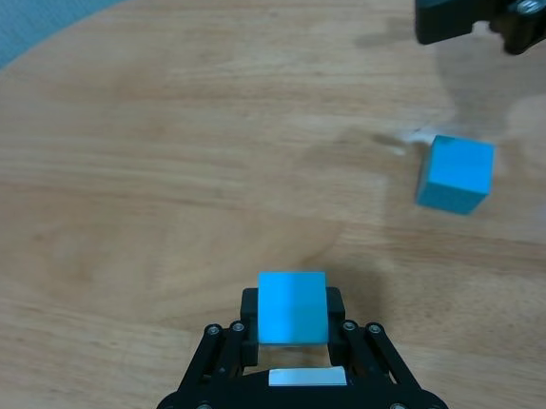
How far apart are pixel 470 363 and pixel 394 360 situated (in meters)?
0.086

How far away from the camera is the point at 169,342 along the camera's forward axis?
0.209 meters

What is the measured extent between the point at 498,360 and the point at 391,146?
0.132 m

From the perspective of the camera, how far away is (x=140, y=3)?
0.327m

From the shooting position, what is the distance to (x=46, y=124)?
0.285m

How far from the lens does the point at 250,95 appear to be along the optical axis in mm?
270

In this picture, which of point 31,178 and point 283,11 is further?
point 283,11

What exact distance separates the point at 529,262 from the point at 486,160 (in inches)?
2.39

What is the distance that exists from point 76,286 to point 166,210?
0.236 feet

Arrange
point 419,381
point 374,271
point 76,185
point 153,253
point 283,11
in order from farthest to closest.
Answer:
point 283,11, point 76,185, point 153,253, point 374,271, point 419,381

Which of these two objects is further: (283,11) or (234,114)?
(283,11)

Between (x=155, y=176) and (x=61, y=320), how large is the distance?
105mm

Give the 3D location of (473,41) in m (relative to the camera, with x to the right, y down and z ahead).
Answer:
(0.143, -0.116, 0.264)

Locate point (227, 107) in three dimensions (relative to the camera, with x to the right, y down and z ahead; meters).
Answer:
(-0.033, -0.071, 0.269)

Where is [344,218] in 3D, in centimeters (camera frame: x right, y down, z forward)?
(4.3, 0.8, 22.5)

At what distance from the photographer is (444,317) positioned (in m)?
0.196

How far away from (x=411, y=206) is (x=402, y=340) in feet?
0.248

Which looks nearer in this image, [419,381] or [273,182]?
[419,381]

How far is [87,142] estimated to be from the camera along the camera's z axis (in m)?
0.273

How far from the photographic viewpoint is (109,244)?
23.7 centimetres

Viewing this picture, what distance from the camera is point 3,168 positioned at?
27.4cm

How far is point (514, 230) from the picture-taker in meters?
0.209

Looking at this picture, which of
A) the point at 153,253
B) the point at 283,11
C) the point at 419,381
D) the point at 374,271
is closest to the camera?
the point at 419,381
